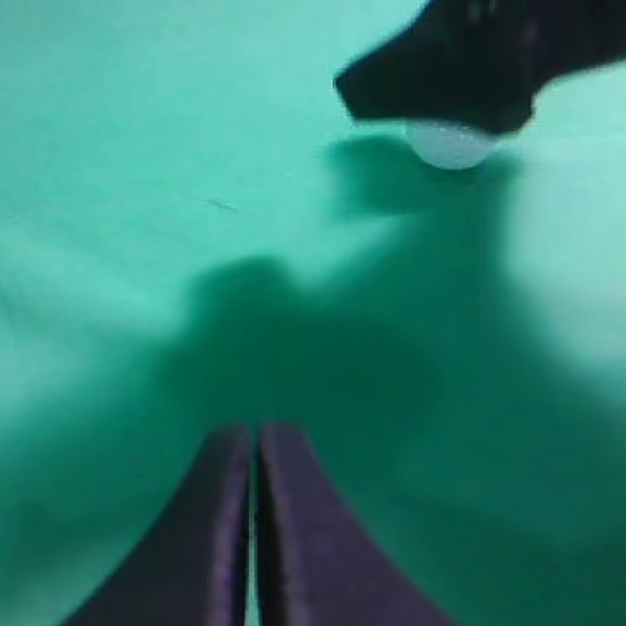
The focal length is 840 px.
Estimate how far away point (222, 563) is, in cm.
8.1
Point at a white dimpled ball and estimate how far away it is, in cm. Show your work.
Pixel: (451, 145)
Endpoints: (407, 138), (489, 154)
Apparent size = √((489 - 407)² + (154 - 138)²) = 84 px
Physical size ≈ 3.3 cm
Depth = focal length · physical size / apparent size = 840 · 3.3 / 84 = 33.0 cm
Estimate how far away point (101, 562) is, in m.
0.245
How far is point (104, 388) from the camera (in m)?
0.289
